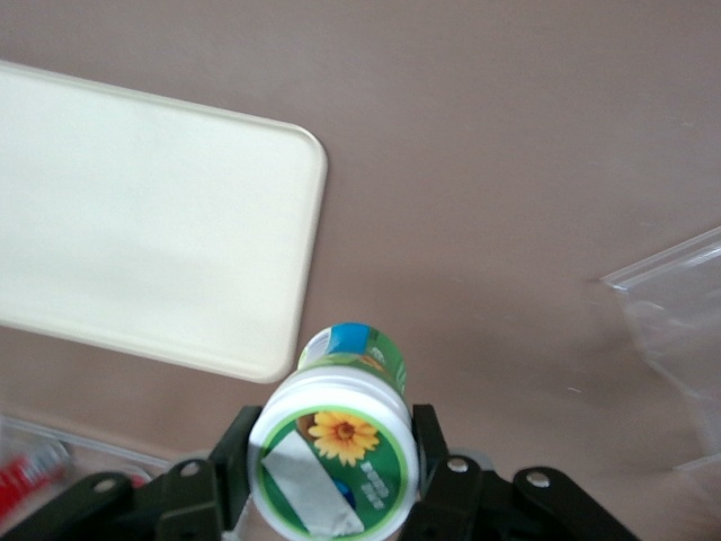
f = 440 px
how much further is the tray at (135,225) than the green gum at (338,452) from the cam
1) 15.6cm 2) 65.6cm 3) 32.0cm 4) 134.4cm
3
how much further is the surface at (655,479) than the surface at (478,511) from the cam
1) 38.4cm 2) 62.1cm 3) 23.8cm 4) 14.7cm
1
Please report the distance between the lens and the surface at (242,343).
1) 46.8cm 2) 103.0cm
1
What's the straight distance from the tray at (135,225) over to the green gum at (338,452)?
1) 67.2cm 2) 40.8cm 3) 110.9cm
2
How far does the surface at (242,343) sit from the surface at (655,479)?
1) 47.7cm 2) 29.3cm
1
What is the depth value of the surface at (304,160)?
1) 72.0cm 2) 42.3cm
2
